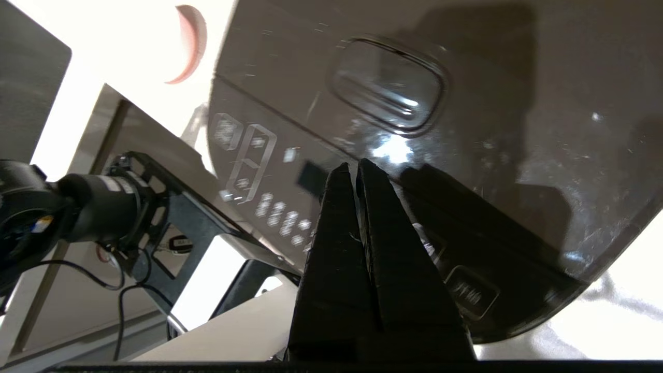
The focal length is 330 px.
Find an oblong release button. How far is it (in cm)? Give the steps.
Location: (389, 86)
Edges: (370, 117), (402, 52)
Span in the image = √((402 - 370)² + (117 - 52)²) = 72 px
Actual span ≈ 3.6 cm
Depth = focal length × actual span / span in the image = 330 × 3.6 / 72 = 16.5 cm
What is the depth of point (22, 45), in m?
0.840
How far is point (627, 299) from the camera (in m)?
0.273
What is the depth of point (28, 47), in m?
0.852
